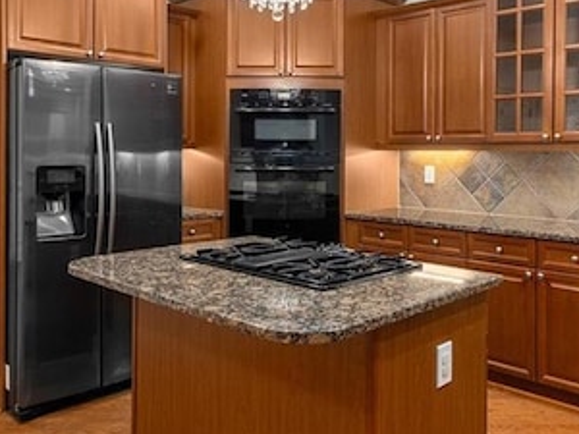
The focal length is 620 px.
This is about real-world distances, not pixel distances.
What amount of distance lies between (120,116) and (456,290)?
2223mm

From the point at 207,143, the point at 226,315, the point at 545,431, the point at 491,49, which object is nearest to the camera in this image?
the point at 226,315

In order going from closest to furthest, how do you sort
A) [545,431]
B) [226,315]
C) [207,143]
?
[226,315], [545,431], [207,143]

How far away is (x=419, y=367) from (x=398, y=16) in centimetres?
306

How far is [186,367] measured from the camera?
231cm

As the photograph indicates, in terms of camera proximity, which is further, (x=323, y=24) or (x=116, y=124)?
(x=323, y=24)

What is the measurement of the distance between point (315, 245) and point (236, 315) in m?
1.04

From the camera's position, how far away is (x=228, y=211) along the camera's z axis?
4290 mm

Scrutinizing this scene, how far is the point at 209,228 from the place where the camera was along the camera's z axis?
14.0ft

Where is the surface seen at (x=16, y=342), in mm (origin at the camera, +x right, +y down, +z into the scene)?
(-1361, 611, 3218)

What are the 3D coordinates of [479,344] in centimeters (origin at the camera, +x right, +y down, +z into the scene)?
(63, 41, 210)

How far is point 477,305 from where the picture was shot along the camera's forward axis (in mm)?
2080

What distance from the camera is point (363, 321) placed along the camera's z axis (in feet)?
5.08

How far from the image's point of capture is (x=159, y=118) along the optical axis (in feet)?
11.6

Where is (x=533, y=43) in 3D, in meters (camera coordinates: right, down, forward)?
(1.43, -1.02, 3.50)

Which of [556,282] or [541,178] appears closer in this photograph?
[556,282]

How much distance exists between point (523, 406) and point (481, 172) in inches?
60.6

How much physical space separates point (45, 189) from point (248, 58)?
1675 millimetres

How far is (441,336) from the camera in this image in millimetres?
1923

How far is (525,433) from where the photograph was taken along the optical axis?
3094mm

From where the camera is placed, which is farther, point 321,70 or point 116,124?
point 321,70

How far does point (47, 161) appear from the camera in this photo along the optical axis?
10.4ft

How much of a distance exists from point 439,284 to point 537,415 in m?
1.77
